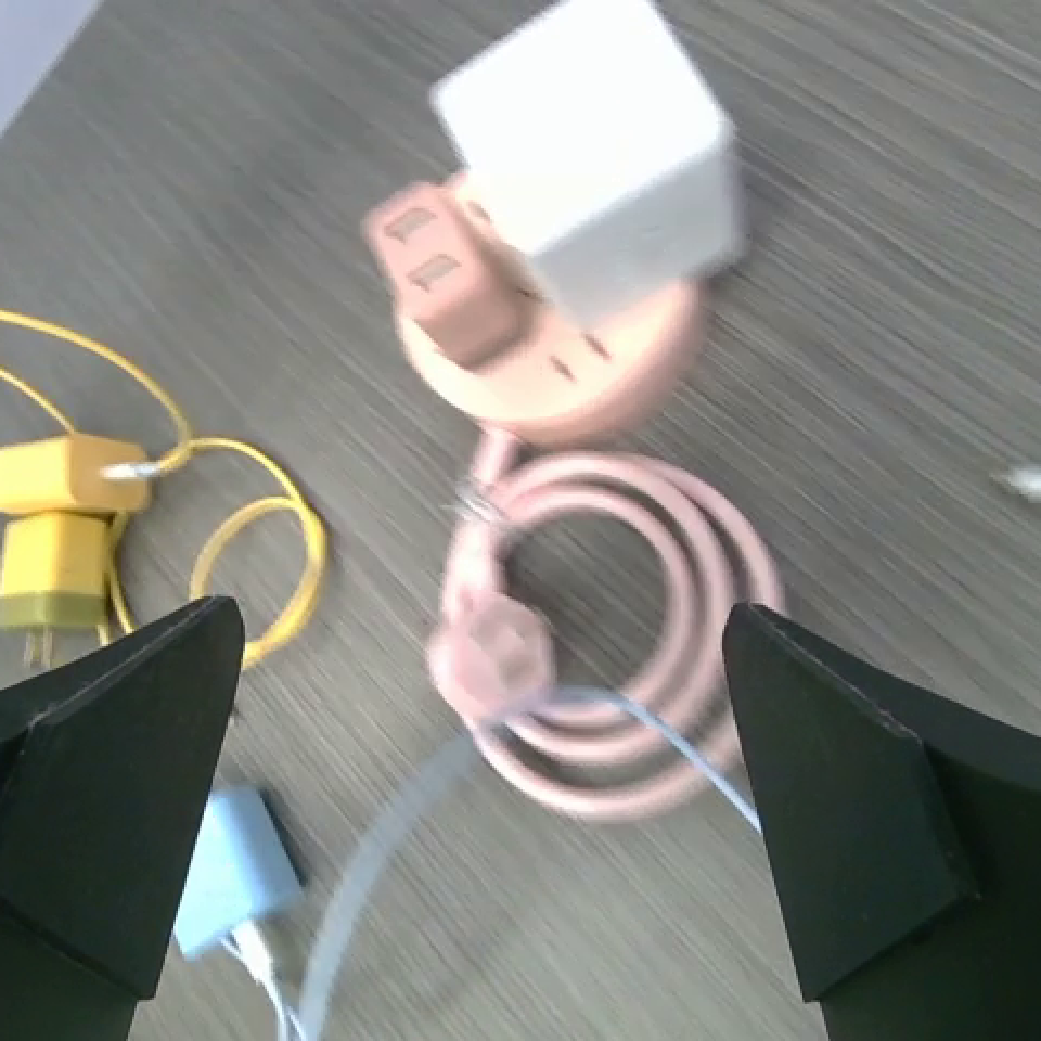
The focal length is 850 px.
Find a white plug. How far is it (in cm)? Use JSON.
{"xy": [593, 139], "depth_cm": 20.9}
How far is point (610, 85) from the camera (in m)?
0.210
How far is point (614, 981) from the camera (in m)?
0.259
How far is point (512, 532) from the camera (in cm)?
29.1
